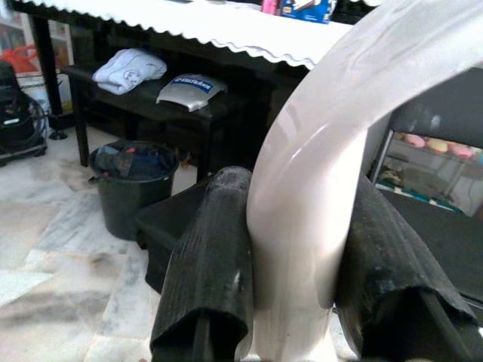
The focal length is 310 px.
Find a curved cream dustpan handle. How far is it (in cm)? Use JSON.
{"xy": [411, 44], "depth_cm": 6.2}
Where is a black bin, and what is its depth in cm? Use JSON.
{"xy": [123, 195], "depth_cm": 90.8}
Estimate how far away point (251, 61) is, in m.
0.912
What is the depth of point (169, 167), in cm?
98.4
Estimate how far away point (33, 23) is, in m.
1.268
